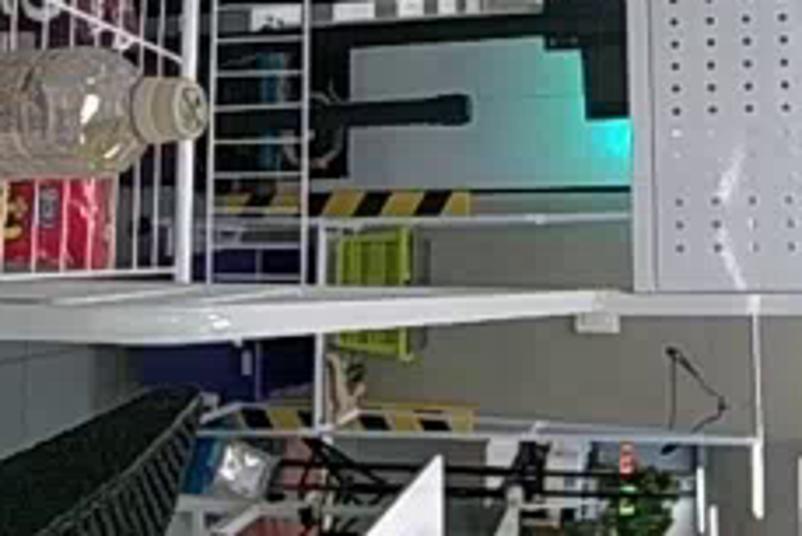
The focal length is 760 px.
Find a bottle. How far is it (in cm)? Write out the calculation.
Location: (57, 113)
Opposite edges: (53, 49), (58, 175)
Apparent span = √((58 - 53)² + (175 - 49)²) = 126 px
Real span ≈ 5.9 cm
Depth = focal length · real span / apparent span = 760 · 5.9 / 126 = 35.6 cm
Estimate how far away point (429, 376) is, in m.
2.145
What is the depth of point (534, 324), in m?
2.093
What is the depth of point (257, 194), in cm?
221.6
